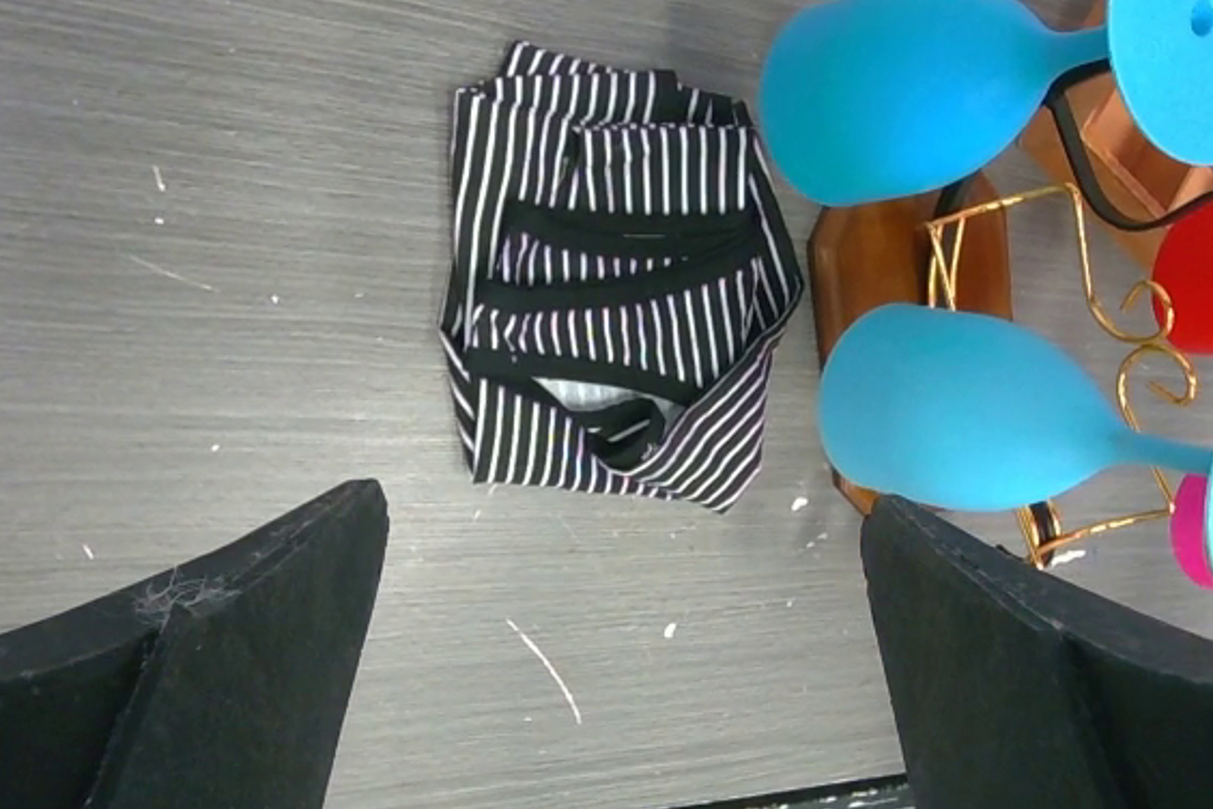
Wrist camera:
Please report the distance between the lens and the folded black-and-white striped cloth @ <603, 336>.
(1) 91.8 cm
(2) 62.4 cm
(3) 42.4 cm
(3)
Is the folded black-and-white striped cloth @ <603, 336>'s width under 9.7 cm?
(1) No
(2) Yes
(1)
